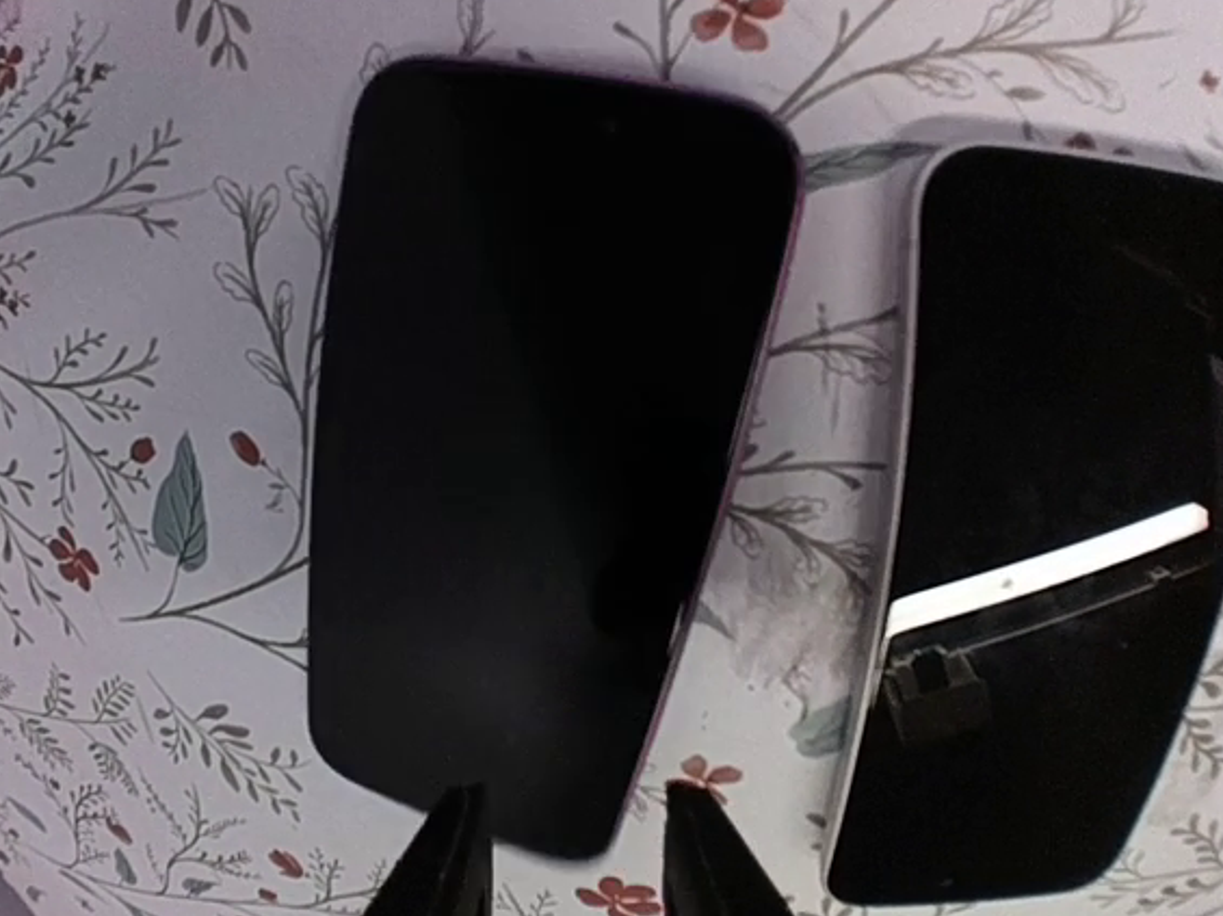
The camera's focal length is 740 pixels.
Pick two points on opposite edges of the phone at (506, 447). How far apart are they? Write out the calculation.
Real size ~ 6.9 cm
Opposite edges: (319, 407), (723, 495)
Size in pixels = sqrt((723 - 319)**2 + (495 - 407)**2) = 413 px
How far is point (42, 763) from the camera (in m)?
0.203
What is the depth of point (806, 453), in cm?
11.4
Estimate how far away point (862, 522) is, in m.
0.116
